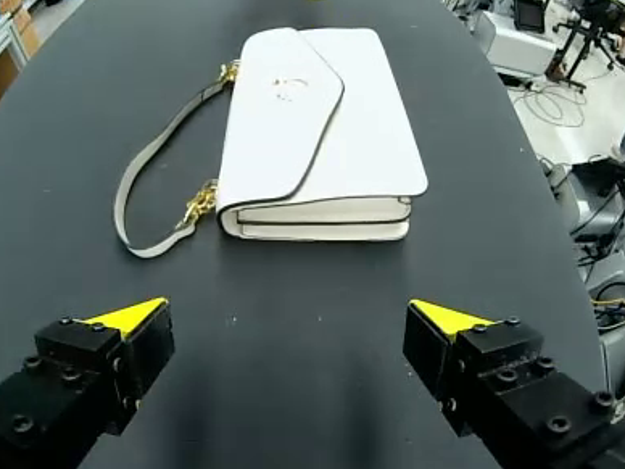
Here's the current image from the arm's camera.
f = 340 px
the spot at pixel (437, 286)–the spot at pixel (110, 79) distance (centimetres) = 40.8
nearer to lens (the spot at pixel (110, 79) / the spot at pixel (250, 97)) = spot at pixel (250, 97)
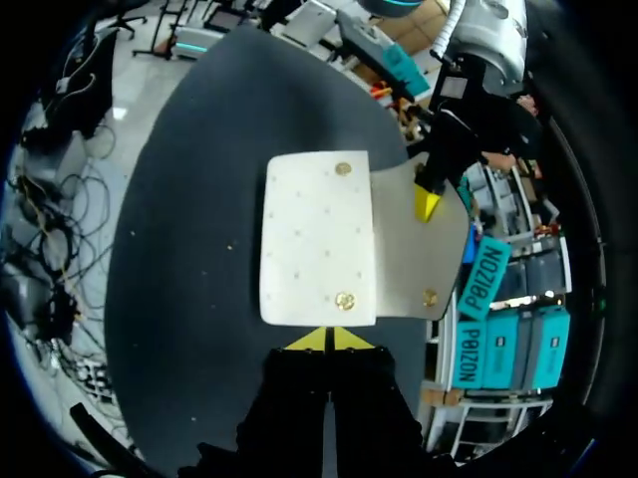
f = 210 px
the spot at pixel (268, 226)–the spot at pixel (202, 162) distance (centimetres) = 13.3
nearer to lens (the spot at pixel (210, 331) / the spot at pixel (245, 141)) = spot at pixel (210, 331)
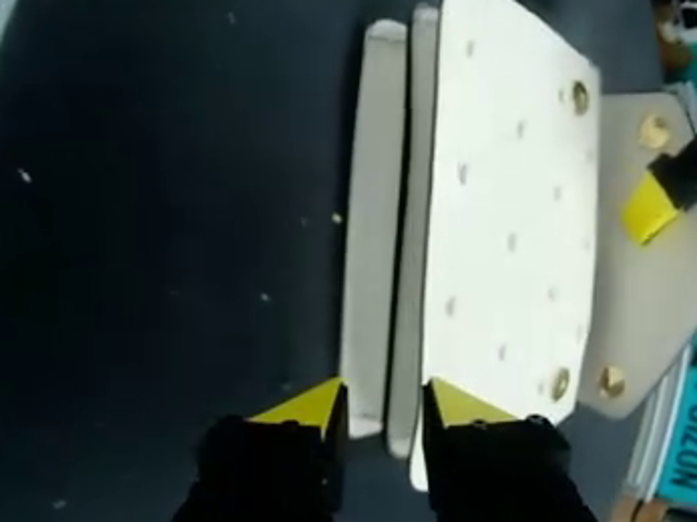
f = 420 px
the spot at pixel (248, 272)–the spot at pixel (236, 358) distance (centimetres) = 3.5
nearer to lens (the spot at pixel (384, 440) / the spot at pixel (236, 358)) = spot at pixel (236, 358)
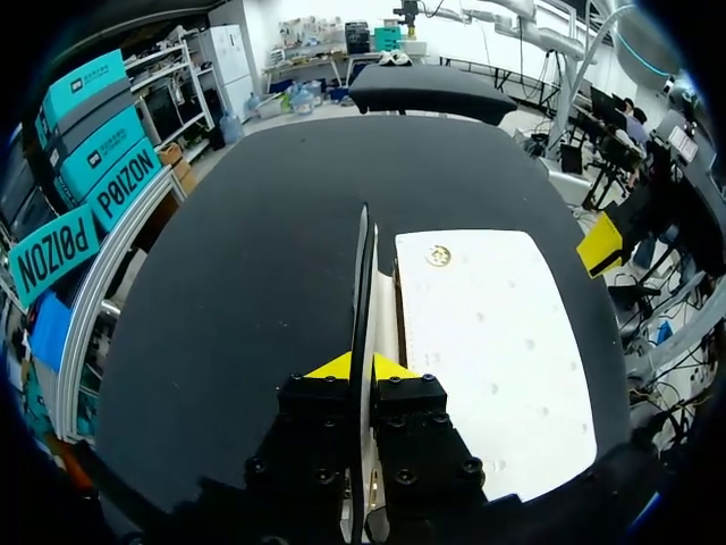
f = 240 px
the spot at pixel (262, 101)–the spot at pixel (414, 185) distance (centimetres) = 438.3
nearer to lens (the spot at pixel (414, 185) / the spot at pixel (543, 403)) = spot at pixel (543, 403)
